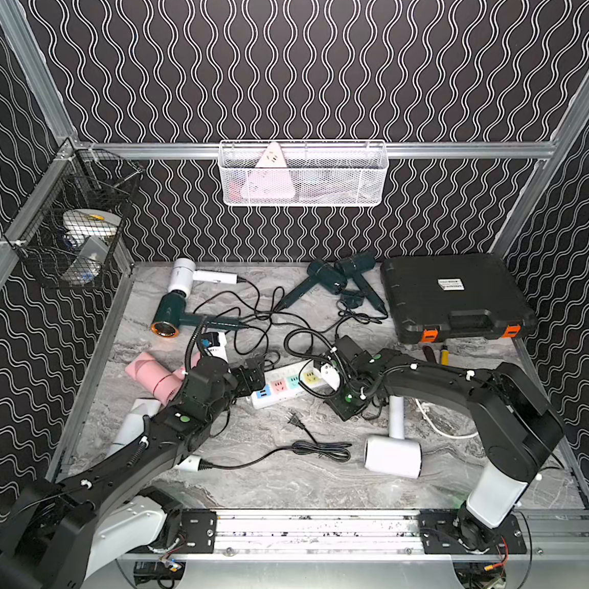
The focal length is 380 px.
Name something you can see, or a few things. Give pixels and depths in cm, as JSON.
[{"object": "black cable front left dryer", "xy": [336, 452], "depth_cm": 85.3}, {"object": "black wire mesh basket", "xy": [71, 231], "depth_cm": 83.0}, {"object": "pink triangle card", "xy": [271, 178], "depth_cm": 88.5}, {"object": "black plastic tool case", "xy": [432, 297], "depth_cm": 106.9}, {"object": "white bottle in mesh basket", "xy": [86, 267], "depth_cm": 83.8}, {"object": "small white hair dryer", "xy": [183, 274], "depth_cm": 113.6}]
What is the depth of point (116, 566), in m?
0.709
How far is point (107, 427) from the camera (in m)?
0.898
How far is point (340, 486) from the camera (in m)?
0.819
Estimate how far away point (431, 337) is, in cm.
101.0
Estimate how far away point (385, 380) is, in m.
0.640
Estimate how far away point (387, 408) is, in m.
0.910
